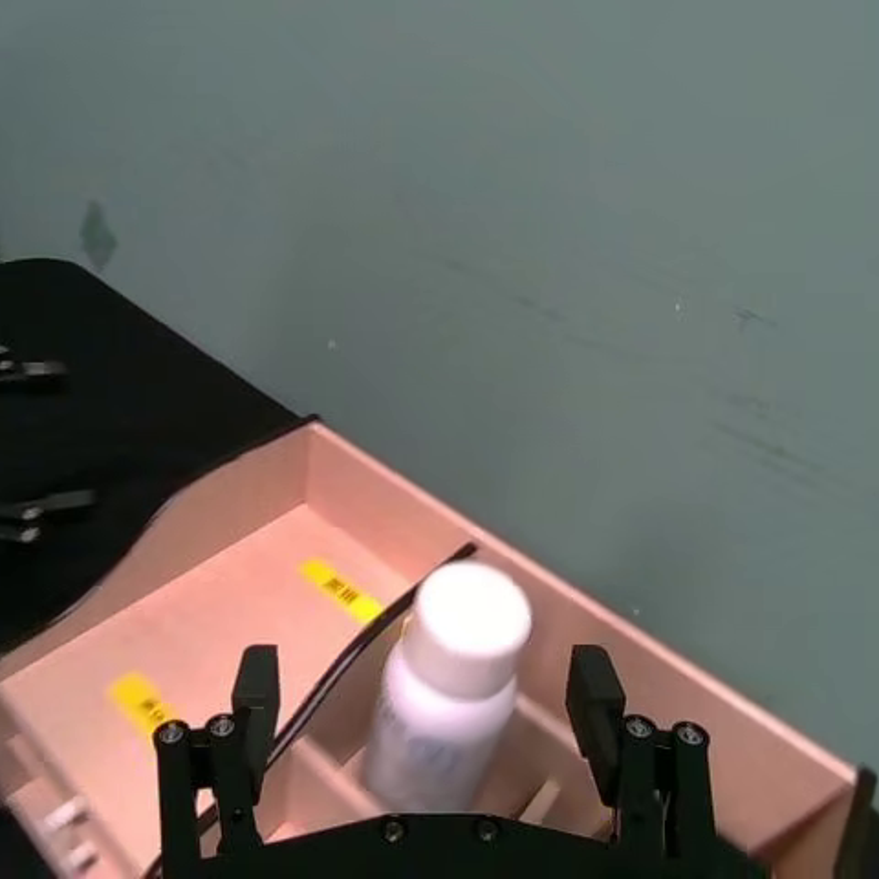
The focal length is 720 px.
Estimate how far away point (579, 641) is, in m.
0.302
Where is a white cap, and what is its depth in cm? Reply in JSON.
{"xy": [466, 636], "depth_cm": 20.7}
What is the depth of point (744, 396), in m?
0.368
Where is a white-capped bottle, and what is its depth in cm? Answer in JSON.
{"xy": [451, 672], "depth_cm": 21.0}
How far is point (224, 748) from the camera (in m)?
0.133
